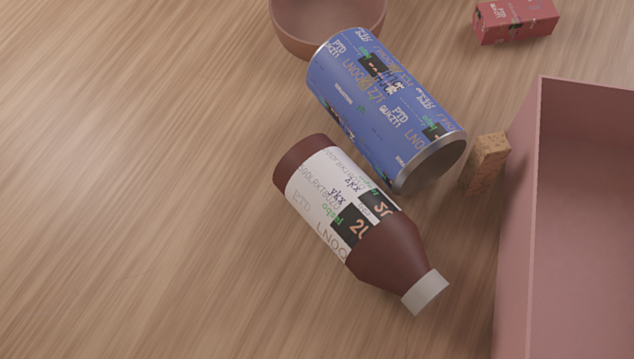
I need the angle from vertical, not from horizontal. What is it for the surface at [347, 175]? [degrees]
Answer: 69
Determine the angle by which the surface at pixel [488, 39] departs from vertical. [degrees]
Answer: 0
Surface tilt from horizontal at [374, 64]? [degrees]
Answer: 6
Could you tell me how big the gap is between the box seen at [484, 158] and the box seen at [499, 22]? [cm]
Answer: 13.2
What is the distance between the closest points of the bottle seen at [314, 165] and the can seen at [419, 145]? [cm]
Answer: 0.6
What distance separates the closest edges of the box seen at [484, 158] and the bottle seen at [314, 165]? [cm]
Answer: 5.4
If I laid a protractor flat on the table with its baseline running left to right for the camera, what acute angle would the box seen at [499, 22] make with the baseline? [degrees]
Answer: 9
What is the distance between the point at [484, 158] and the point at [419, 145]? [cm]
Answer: 4.2
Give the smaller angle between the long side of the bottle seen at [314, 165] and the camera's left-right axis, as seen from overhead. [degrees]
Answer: 51
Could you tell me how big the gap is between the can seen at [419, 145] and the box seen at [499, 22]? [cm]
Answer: 9.5
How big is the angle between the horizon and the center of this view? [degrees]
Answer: 63
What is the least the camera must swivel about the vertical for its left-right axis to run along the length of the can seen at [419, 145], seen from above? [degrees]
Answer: 57
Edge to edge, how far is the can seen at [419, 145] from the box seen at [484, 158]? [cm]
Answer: 0.8
